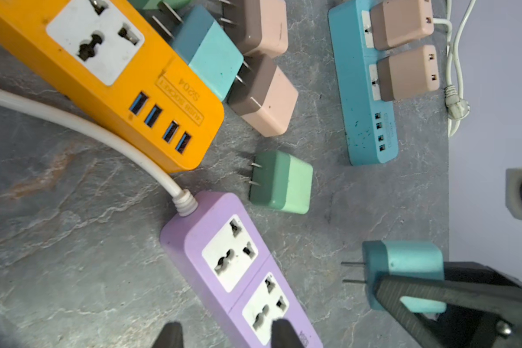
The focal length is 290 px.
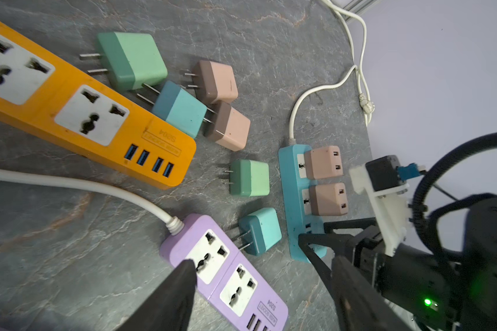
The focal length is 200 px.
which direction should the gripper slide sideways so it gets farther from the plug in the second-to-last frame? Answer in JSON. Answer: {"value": "left"}
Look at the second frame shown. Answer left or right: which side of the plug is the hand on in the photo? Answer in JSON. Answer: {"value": "left"}
